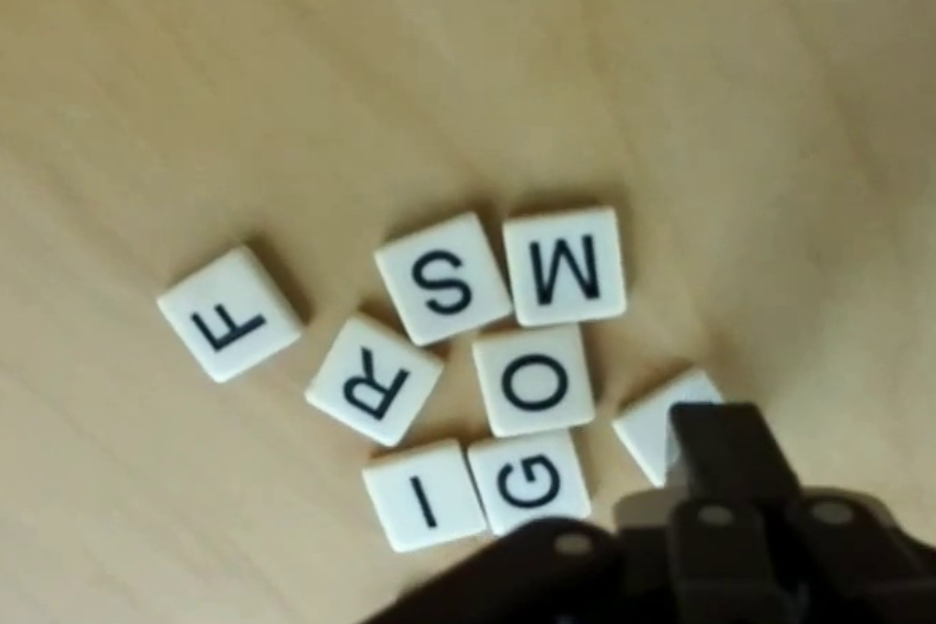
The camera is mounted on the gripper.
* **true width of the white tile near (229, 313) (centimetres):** 1.9
